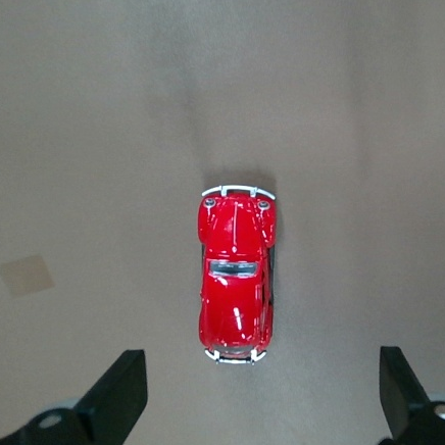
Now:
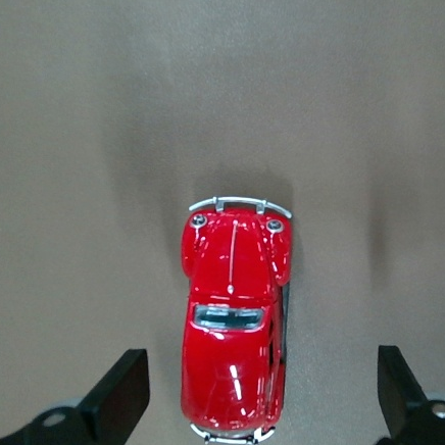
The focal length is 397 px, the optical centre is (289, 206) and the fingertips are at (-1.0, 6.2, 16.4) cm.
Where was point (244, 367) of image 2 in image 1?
[245, 302]
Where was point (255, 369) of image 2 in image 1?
[252, 305]
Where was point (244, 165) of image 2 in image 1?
[240, 162]
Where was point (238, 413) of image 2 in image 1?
[239, 337]
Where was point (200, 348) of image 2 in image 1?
[213, 290]
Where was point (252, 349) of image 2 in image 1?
[249, 291]
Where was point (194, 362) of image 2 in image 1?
[209, 300]
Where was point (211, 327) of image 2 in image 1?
[221, 275]
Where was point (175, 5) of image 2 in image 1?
[187, 47]
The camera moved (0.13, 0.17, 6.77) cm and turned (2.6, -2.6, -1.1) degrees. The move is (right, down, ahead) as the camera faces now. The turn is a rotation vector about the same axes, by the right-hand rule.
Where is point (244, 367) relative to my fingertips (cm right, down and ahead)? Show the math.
Match in image 1: (245, 302)
Lens distortion: small
Corrected for the turn = (245, 302) rotated by (-2.6, 2.6, 1.1) degrees = (261, 320)
Shift in y = 320 - 367 = -47 px
Pixels from centre = 320 - 206 = 114 px
Depth = (focal length × move down - pixels from centre × move ahead) / shift = (397 × 0.17 - 114 × 6.77) / (-47) = (67.49 - 771.78) / (-47) = -704.29 / (-47) = 15.0 cm
Right of the camera = (x - centre x) × depth / focal length = (244 - 289) × 15.0 / 397 = -1.7 cm
Down from the camera = (y - centre y) × depth / focal length = (367 - 206) × 15.0 / 397 = 6.1 cm
From the fingertips = (right, down, depth) - fingertips = (-1.7, 6.1, 15.0) - (-1.0, 6.2, 16.4) = (-0.7, -0.1, -1.4) cm
Between the fingers? yes
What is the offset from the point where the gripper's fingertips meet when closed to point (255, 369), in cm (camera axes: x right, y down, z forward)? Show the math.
Match in image 1: (252, 305)
Lens distortion: small
Corrected for the turn = (252, 305) rotated by (-2.6, 2.6, 1.1) degrees = (268, 323)
Shift in y = 323 - 369 = -46 px
Pixels from centre = 323 - 206 = 117 px
Depth = (focal length × move down - pixels from centre × move ahead) / shift = (397 × 0.17 - 117 × 6.77) / (-46) = (67.49 - 792.09) / (-46) = -724.6 / (-46) = 15.8 cm
Right of the camera = (x - centre x) × depth / focal length = (255 - 289) × 15.8 / 397 = -1.4 cm
Down from the camera = (y - centre y) × depth / focal length = (369 - 206) × 15.8 / 397 = 6.5 cm
From the fingertips = (right, down, depth) - fingertips = (-1.4, 6.5, 15.8) - (-1.0, 6.2, 16.4) = (-0.4, 0.3, -0.6) cm
Between the fingers? yes
